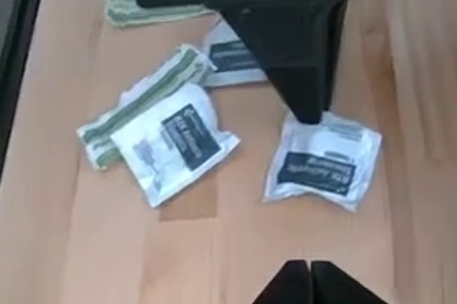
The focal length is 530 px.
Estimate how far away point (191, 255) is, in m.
0.261
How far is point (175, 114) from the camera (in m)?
0.289
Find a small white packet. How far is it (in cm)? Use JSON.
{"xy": [326, 155], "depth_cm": 26.4}
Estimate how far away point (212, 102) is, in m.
0.295
